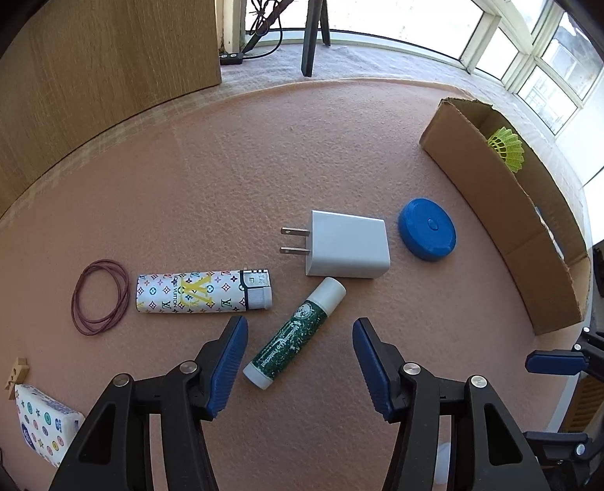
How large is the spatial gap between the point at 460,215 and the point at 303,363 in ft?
0.611

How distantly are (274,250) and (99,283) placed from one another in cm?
12.6

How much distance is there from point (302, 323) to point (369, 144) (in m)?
0.176

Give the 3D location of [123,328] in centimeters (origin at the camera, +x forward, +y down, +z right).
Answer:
(11.1, 4.9, -11.0)

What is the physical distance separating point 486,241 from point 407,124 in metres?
0.159

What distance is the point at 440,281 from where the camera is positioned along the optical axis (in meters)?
0.155

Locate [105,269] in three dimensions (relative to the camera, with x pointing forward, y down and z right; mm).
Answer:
(124, 15, -134)

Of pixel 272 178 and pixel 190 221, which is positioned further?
pixel 272 178

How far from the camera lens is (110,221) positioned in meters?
0.140

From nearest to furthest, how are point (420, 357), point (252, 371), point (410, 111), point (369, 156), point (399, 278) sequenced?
point (252, 371) < point (420, 357) < point (399, 278) < point (369, 156) < point (410, 111)

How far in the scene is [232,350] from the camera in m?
0.089

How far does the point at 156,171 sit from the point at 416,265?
21.4 cm

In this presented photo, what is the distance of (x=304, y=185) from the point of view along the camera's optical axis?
17.4 centimetres

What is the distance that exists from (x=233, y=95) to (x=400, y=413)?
288 millimetres

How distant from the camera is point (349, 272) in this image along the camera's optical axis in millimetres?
135

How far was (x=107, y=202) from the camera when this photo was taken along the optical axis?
5.77 inches

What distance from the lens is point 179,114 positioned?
202mm

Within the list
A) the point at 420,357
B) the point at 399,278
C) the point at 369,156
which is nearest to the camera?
the point at 420,357

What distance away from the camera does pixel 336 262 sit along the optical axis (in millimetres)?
127

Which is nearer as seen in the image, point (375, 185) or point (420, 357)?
point (420, 357)

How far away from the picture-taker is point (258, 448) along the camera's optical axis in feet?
0.312

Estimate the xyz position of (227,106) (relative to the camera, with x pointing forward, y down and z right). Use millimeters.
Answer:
(209, -143, -75)
